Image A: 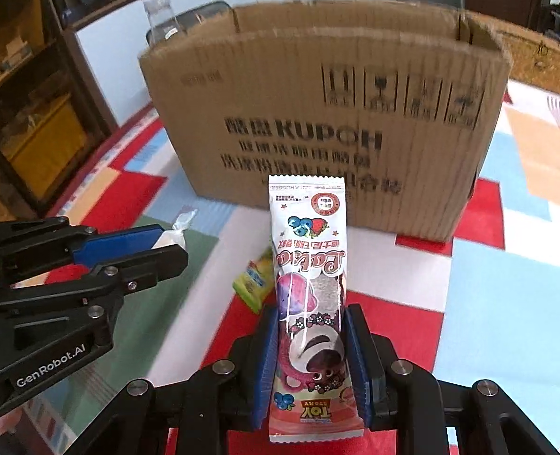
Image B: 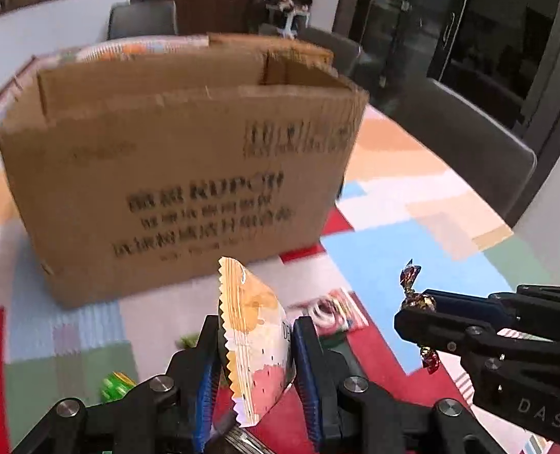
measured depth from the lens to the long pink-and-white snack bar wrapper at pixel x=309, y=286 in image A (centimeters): 12.0
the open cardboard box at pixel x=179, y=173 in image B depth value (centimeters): 17.2
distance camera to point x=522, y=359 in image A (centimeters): 13.4
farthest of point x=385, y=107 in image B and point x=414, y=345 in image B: point x=385, y=107 in image B
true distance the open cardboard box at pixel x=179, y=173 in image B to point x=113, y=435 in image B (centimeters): 14.2
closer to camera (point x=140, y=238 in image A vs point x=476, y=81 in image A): point x=476, y=81 in image A
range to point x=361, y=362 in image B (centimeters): 22.1
